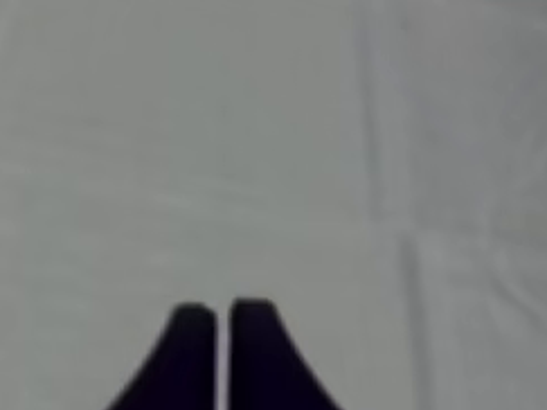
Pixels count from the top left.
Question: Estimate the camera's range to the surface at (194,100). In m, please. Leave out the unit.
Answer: 0.380

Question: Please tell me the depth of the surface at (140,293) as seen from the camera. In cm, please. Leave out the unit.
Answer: 30.7

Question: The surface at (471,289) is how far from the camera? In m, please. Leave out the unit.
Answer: 0.347

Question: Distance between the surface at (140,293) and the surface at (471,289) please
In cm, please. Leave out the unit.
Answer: 13.3

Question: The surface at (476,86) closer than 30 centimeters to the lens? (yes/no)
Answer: No.

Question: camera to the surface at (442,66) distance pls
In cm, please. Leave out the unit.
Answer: 43.5

